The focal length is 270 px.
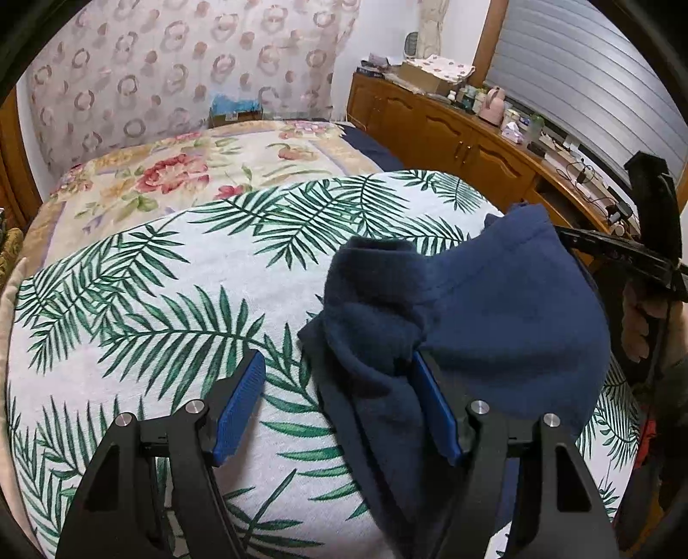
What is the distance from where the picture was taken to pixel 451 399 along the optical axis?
0.081 metres

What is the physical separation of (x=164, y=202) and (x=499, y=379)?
2.625 feet

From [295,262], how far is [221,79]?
5.831 feet

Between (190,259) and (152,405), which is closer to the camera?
(152,405)

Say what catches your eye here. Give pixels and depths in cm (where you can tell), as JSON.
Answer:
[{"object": "crumpled navy-blue fleece garment", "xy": [495, 309]}, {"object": "palm-leaf bedspread", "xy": [172, 292], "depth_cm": 14.8}]

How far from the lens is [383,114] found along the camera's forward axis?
1447 millimetres

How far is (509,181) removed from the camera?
94.0 cm

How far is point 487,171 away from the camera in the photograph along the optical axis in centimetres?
102.0

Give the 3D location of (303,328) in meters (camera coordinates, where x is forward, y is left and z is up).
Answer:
(0.141, 0.018, -0.020)

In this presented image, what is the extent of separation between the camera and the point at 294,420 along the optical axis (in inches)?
4.58

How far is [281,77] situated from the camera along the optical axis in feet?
4.298

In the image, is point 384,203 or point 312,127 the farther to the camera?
point 312,127

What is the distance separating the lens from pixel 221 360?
0.129 metres

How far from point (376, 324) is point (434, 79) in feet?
5.428

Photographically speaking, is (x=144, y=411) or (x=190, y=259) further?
(x=190, y=259)

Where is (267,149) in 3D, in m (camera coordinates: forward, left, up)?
(0.856, 0.256, 0.513)

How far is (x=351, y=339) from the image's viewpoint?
0.384ft

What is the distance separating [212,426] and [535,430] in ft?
0.351
